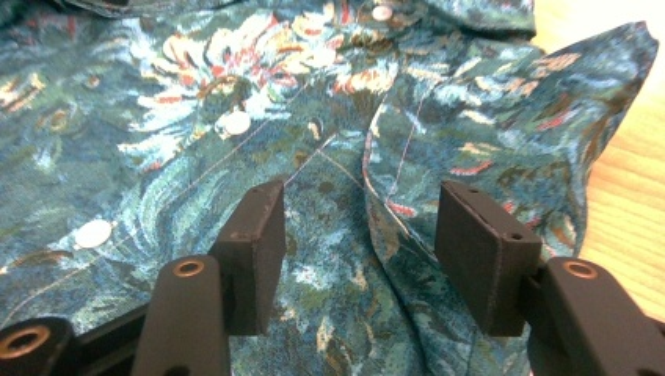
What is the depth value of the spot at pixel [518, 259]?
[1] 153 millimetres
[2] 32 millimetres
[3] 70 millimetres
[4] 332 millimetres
3
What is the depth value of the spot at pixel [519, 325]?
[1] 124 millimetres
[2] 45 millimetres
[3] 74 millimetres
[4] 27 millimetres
3
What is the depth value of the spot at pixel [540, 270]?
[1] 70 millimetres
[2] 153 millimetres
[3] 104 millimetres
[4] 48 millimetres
1
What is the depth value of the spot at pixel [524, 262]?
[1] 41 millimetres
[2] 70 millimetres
2
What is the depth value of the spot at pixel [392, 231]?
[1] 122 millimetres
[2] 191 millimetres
1
